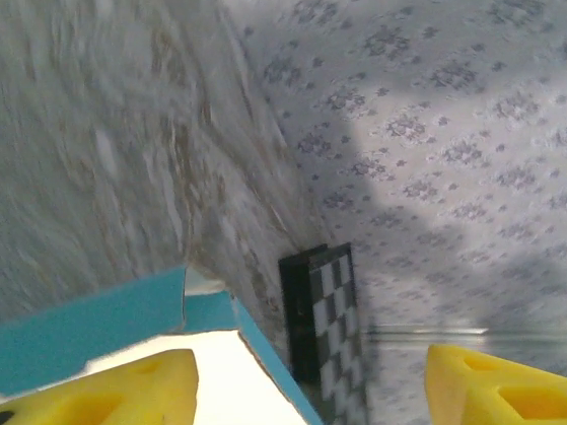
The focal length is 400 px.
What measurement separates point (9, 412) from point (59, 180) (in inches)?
8.31

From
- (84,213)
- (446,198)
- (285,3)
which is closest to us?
(84,213)

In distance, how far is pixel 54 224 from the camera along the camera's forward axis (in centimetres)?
24.2

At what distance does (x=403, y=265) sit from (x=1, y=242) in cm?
64.2

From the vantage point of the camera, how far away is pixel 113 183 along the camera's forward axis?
0.28 metres

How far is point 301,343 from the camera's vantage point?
19.27 inches

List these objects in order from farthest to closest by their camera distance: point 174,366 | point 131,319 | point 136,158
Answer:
1. point 136,158
2. point 131,319
3. point 174,366

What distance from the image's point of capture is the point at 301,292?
19.17 inches

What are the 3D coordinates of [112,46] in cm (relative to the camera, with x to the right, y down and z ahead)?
(-12.6, -12.2, 29.8)

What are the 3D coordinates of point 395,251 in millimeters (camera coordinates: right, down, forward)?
(200, 69, 705)

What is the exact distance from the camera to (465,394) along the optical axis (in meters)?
0.07

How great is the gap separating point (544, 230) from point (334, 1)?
1.521 feet

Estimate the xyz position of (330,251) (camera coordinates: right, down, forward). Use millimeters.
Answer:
(66, 54, 556)

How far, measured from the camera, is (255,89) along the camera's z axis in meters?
0.49

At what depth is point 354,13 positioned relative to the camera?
42.4 cm

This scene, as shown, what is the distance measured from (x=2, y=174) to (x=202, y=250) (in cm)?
17.5

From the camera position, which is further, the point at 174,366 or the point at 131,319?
the point at 131,319

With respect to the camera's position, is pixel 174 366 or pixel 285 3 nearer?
pixel 174 366

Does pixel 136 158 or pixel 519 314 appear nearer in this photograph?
pixel 136 158

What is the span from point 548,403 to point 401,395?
85.7 centimetres

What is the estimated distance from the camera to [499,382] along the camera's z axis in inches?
2.71

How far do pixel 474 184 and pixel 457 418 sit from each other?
54.5 centimetres

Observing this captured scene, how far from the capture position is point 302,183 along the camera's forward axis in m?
0.60
